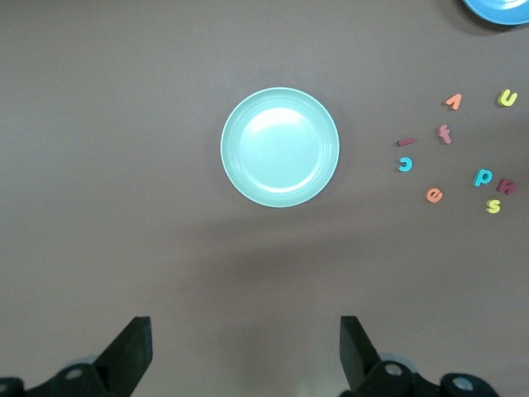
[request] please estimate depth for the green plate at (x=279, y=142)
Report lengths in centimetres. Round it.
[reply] 55 centimetres
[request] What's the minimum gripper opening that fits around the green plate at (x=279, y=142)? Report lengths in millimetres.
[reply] 196 millimetres
